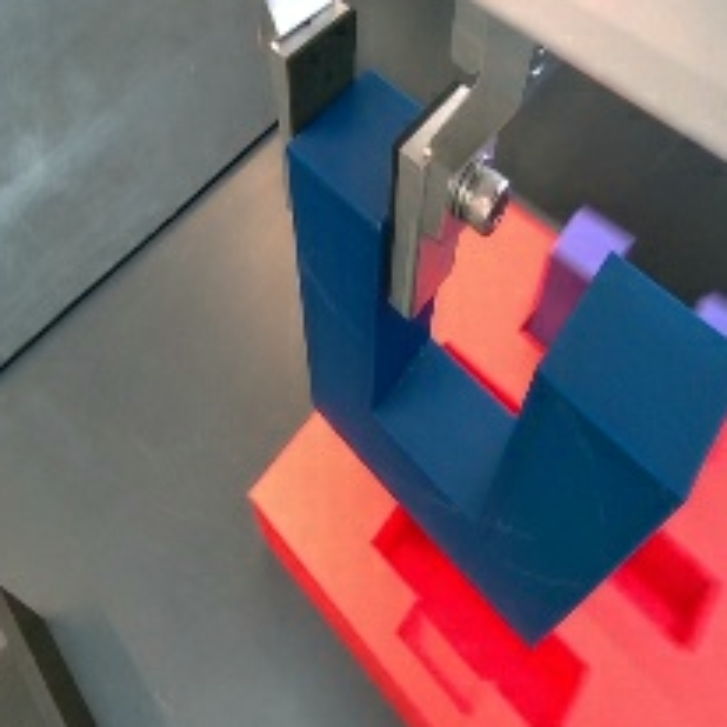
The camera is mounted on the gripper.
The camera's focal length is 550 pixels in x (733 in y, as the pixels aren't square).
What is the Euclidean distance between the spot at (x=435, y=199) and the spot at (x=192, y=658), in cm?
27.4
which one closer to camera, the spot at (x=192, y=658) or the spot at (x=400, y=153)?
spot at (x=400, y=153)
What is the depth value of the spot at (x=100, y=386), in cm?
38.8
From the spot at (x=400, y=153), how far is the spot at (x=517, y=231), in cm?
28.1
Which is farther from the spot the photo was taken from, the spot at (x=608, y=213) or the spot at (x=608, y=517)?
spot at (x=608, y=213)
